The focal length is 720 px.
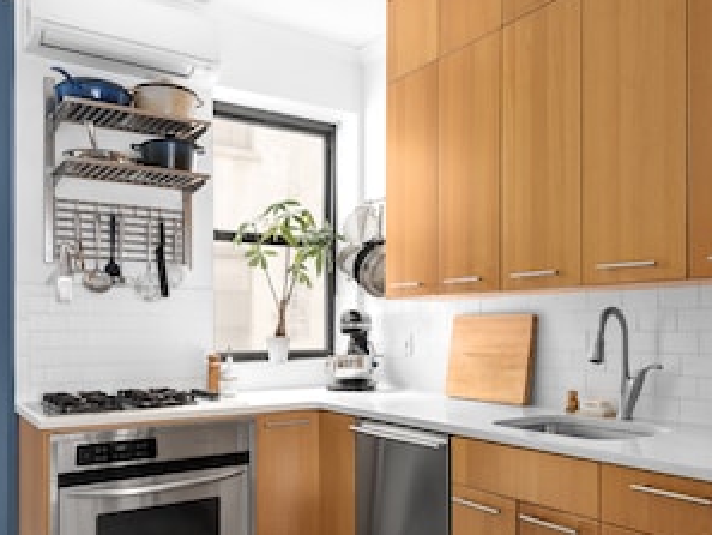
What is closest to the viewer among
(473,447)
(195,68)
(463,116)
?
(473,447)

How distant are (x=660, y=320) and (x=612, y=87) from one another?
810mm

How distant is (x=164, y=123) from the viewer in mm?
3379

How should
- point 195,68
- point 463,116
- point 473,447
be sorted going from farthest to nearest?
point 195,68, point 463,116, point 473,447

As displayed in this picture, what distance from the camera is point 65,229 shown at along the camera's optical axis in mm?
3303

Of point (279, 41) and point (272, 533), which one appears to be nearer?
point (272, 533)

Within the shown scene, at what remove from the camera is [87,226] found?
3.35 metres

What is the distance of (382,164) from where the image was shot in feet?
13.0

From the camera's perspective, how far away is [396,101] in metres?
3.27

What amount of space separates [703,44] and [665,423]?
1.22 meters

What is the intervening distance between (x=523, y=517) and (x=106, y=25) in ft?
8.58

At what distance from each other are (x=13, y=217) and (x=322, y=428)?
5.21 feet

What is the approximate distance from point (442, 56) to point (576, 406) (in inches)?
59.7

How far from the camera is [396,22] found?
3.32m

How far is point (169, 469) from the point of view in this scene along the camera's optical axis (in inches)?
110

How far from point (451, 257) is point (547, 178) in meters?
0.58

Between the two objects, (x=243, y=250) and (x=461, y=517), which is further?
(x=243, y=250)

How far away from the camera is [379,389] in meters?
3.64

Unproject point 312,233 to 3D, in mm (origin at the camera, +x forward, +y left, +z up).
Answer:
(3908, 213, 169)

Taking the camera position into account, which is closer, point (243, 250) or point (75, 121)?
point (75, 121)

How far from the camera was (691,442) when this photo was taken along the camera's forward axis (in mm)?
1935

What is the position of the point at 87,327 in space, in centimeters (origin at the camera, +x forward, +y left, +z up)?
(332, 117, -28)

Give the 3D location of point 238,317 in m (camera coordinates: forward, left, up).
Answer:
(3.95, 0.61, -0.28)
